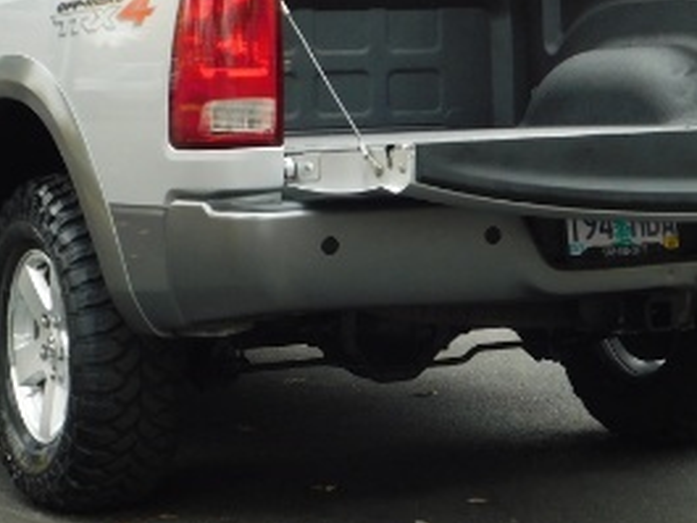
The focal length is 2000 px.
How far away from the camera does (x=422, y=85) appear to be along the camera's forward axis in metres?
6.30

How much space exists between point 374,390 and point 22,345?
2.18 m

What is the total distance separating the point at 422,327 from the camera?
517cm

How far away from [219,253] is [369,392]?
2.98 meters

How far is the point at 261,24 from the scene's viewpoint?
15.4 ft

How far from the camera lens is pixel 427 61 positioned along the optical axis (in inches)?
248

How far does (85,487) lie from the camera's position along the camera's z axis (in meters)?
5.36

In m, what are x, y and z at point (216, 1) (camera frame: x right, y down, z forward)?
(-0.31, -0.61, 4.65)

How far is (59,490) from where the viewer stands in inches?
213

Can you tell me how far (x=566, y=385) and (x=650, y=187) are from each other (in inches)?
129

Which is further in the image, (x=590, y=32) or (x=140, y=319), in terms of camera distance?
(x=590, y=32)

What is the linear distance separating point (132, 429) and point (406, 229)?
1.08 metres

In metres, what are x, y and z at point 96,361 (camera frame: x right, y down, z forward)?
(-0.65, 0.26, 5.18)

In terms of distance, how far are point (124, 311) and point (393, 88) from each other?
5.13ft

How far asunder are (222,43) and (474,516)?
5.42 ft

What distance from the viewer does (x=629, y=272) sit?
494 cm

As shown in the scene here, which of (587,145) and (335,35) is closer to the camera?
(587,145)

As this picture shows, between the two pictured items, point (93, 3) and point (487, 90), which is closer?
point (93, 3)

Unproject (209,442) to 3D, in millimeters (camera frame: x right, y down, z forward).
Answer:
(-460, 597, 6629)

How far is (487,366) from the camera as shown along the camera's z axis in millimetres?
8242

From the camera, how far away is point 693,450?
644 centimetres
